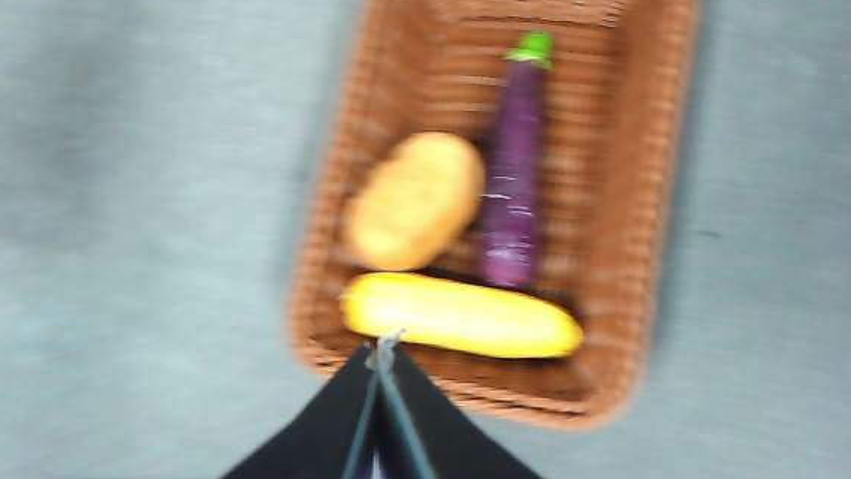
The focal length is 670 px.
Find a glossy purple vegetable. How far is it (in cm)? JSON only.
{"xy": [510, 208], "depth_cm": 39.3}
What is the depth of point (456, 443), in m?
0.091
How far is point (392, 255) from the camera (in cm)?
39.3
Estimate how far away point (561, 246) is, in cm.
42.9
